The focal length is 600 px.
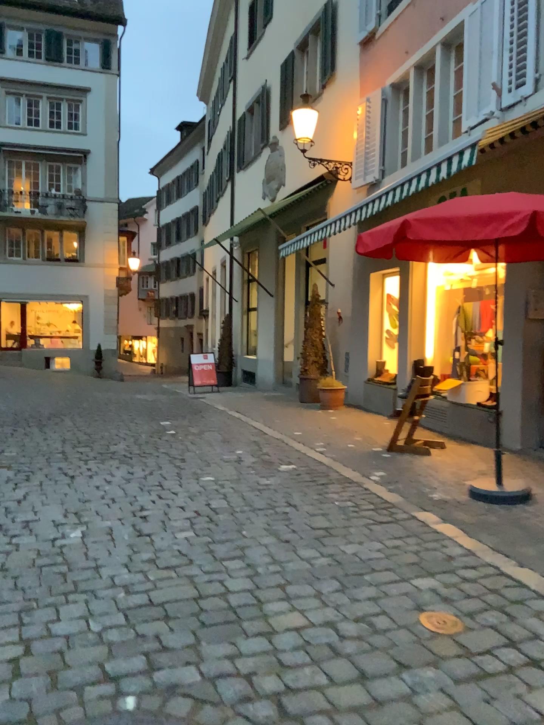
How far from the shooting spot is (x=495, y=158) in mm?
4062

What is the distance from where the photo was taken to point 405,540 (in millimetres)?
3557

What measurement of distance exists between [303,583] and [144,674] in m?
1.01

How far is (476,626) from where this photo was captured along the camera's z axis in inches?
101

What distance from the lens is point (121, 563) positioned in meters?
3.08

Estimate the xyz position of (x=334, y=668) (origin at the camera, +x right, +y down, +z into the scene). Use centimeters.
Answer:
(23, 116, 221)

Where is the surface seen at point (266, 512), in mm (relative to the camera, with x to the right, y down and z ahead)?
(-31, 1069, 4059)

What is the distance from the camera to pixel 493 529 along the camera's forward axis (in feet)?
12.2

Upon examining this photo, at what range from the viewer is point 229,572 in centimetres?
302

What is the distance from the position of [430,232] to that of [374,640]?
2.43 m

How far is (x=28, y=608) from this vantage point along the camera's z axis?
257 centimetres

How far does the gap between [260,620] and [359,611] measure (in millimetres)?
452

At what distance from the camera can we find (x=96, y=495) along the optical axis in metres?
4.33

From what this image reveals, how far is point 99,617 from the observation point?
2502mm

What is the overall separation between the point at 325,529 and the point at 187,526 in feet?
2.83

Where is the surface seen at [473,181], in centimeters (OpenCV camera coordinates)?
(143, -123, 425)
